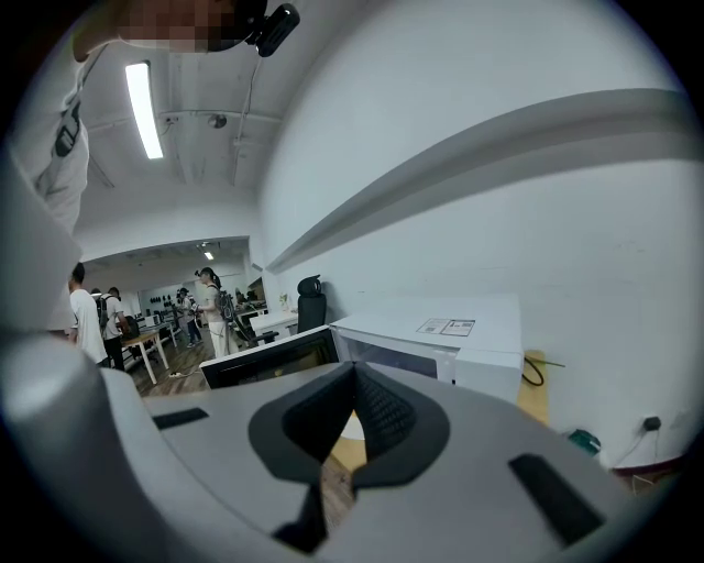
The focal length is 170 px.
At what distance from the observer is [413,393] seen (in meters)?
0.066

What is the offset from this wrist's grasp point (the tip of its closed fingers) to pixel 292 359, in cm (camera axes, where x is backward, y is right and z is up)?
(-29.8, -16.1, -15.7)

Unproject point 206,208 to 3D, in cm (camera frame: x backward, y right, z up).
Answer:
(-230.0, -272.8, 132.6)

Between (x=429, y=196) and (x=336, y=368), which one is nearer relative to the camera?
(x=336, y=368)

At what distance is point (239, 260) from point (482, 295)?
5.880 m

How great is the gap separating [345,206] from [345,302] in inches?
26.87

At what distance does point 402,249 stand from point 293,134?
161.6 cm

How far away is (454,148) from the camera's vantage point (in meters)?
0.453

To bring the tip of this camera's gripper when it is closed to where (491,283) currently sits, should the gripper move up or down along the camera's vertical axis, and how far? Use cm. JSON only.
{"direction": "up", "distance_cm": 4.4}

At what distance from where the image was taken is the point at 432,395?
0.209 ft

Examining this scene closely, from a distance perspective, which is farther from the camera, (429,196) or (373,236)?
(373,236)

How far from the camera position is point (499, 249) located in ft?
1.562

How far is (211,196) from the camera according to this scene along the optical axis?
7.707 ft

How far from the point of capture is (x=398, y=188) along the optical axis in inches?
29.16

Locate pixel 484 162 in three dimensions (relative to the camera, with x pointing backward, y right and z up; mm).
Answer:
(-445, 480, 440)

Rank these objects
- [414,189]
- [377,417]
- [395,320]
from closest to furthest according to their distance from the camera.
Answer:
[377,417], [395,320], [414,189]

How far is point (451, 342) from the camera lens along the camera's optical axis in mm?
226

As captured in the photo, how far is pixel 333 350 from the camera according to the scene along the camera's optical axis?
1.506 ft

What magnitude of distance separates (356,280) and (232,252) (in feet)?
17.179

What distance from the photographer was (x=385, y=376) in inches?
3.33

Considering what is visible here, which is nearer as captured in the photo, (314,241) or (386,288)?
(386,288)

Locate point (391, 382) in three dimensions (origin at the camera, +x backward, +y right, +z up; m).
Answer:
(-0.078, 0.019, -0.053)

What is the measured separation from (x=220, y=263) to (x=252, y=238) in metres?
2.701

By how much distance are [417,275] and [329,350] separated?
0.526 m

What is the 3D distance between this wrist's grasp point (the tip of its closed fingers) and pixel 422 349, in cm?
20.3

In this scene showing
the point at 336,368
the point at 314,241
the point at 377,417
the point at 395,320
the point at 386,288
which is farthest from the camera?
the point at 314,241

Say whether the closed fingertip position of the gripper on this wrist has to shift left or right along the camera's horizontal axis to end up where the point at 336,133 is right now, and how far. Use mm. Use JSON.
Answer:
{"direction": "left", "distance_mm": 109}
